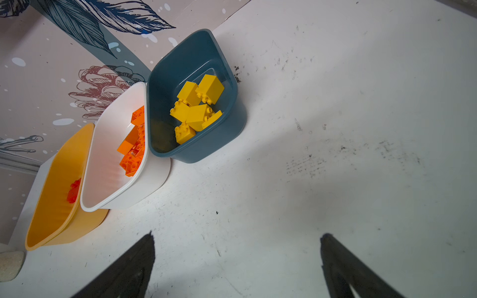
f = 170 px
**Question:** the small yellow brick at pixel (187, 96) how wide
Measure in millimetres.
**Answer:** 42 millimetres.

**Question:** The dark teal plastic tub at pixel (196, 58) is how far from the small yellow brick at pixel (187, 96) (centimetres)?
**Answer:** 10.9 centimetres.

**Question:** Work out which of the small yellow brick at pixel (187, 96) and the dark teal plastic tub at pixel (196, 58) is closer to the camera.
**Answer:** The small yellow brick.

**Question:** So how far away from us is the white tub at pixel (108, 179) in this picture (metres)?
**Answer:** 0.347 metres.

